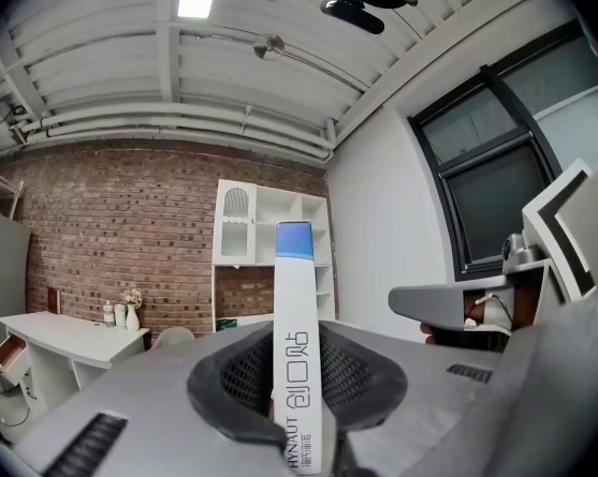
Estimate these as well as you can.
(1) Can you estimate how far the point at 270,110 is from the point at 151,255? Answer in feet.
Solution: roughly 6.4 feet
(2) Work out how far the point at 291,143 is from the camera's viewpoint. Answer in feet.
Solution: roughly 5.3 feet
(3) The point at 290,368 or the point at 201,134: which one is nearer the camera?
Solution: the point at 290,368
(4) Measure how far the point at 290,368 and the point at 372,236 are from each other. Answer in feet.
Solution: roughly 5.3 feet
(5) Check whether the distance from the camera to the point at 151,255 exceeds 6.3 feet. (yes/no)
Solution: no
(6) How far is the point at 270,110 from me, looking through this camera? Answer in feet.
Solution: roughly 5.1 feet
